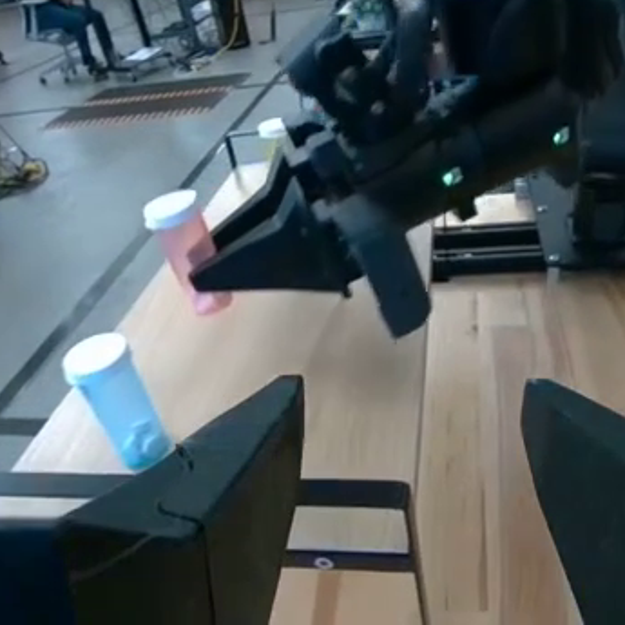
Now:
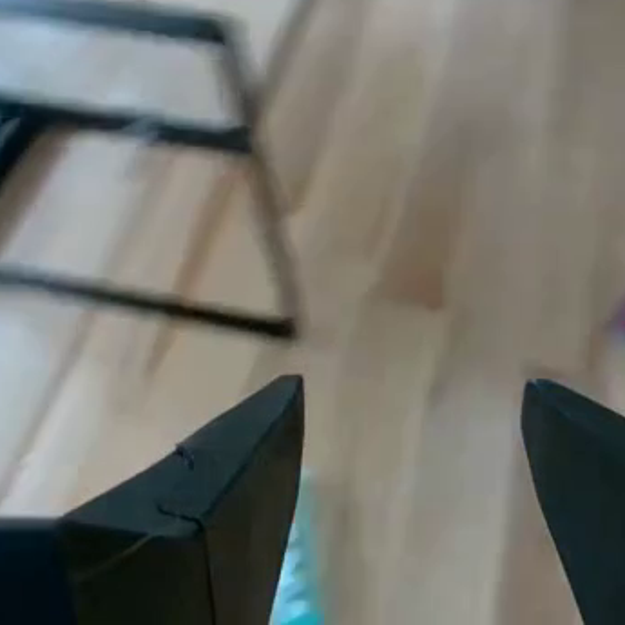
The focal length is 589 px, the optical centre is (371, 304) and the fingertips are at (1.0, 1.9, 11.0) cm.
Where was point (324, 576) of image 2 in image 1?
out of view
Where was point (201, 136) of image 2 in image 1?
[373, 562]
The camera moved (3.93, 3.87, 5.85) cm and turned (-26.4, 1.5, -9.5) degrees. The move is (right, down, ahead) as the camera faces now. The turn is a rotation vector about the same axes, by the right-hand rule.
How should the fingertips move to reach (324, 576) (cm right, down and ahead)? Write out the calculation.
Match in image 1: out of view, so can't triangulate
Depth ≈ 24.8 cm
Right of the camera = (x − centre x) × depth ÷ focal length = (324 − 371) × 24.8 ÷ 589 = -2.0 cm
Down from the camera = (y − centre y) × depth ÷ focal length = (576 − 304) × 24.8 ÷ 589 = 11.5 cm
From the fingertips = (right, down, depth) − fingertips = (-2.0, 11.5, 24.8) − (1.0, 1.9, 11.0) = (-3.0, 9.6, 13.8) cm
Would closing now pinch that exact spot? no
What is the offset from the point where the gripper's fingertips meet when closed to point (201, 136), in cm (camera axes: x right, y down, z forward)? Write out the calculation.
Match in image 1: (373, 562)
Lens distortion: small
Without the rotation = (373, 562) rotated by (26.4, -1.5, 9.5) degrees = (340, 273)
Shift in x = 340 − 201 = 139 px
Pixels from centre = 340 − 371 = -31 px
Depth = (focal length × move right − pixels from centre × move ahead) ÷ shift = (589 × 3.93 − (-31) × 5.85) ÷ 139 = (2314.77 − (-181.35)) ÷ 139 = 2496.12 ÷ 139 = 18.0 cm
Right of the camera = (x − centre x) × depth ÷ focal length = (201 − 371) × 18.0 ÷ 589 = -5.2 cm
Down from the camera = (y − centre y) × depth ÷ focal length = (136 − 304) × 18.0 ÷ 589 = -5.1 cm
From the fingertips = (right, down, depth) − fingertips = (-5.2, -5.1, 18.0) − (1.0, 1.9, 11.0) = (-6.2, -7.0, 7.0) cm
Would closing now pinch that exact spot? no
